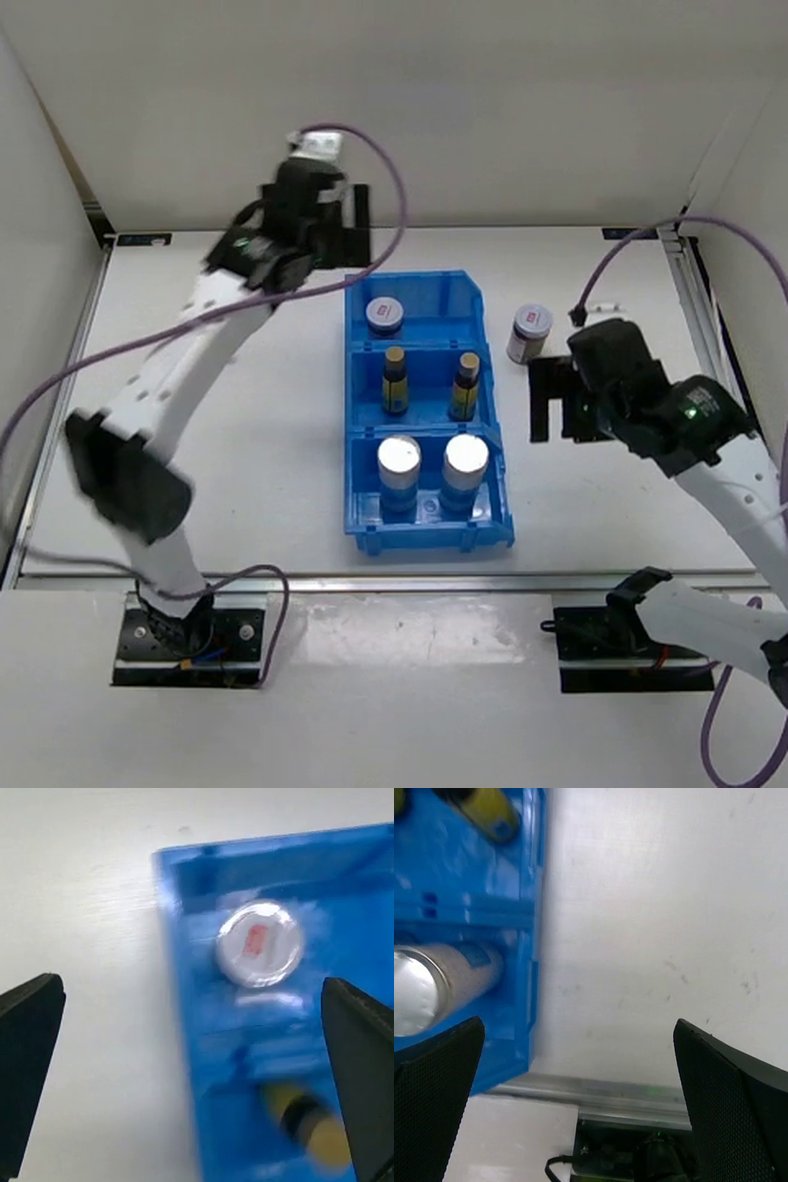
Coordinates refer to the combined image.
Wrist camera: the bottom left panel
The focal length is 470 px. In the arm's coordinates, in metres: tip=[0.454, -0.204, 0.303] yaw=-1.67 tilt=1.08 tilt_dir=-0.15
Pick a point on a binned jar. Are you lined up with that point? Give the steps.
Binned jar: at (257, 944)
Going straight down, the gripper lands at: (177, 1007)
Offset right in the image ≈ 0.056 m
Offset up in the image ≈ 0.046 m
Image right, in the arm's axes = (cos(yaw), sin(yaw)) = (cos(-1.67), sin(-1.67)) = (-0.099, -0.995)
Image up, in the arm's axes = (-sin(yaw), cos(yaw)) = (0.995, -0.099)
Move = offset right × image right + offset up × image up = 0.056 × (-0.099, -0.995) + 0.046 × (0.995, -0.099) = (0.040, -0.060) m
Goal = tip + move = (0.454, -0.204) + (0.040, -0.060) = (0.494, -0.264) m
Distance to move = √(0.040² + (-0.060)²) = 0.072 m
Lined up (within 0.02 m)? 0.072 ≥ 0.02, so no
